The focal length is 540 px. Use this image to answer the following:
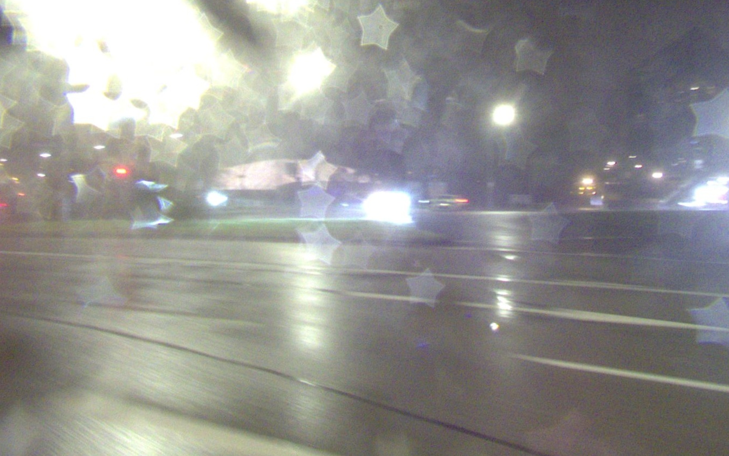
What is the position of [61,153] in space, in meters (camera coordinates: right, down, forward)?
(-10.82, -2.57, 18.96)

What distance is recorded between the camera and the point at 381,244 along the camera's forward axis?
14.0 meters

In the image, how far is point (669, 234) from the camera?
16.2 m

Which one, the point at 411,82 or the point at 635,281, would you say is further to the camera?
the point at 411,82

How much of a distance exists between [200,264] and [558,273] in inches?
266

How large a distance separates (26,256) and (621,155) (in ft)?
201

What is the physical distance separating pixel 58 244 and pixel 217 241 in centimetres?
401

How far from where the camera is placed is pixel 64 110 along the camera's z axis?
18.9 metres

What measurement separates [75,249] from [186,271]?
506 cm

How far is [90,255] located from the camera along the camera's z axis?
39.9 ft

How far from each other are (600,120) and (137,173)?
172 feet

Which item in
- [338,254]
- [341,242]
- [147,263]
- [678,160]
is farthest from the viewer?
[678,160]

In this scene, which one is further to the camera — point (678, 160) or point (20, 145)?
point (678, 160)

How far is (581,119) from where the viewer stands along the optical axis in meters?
64.0

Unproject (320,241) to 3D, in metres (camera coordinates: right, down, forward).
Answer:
(-1.17, 0.33, 14.54)

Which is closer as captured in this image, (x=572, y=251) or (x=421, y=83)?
(x=572, y=251)

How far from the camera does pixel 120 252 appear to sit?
12554mm

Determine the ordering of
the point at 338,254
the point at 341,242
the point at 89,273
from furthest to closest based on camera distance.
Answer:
the point at 341,242 > the point at 338,254 > the point at 89,273

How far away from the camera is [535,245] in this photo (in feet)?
44.9

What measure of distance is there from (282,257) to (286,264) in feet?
3.51

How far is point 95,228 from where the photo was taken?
17046 millimetres

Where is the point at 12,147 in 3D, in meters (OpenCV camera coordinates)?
(-12.46, -2.77, 18.75)

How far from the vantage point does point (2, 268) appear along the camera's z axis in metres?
10.1
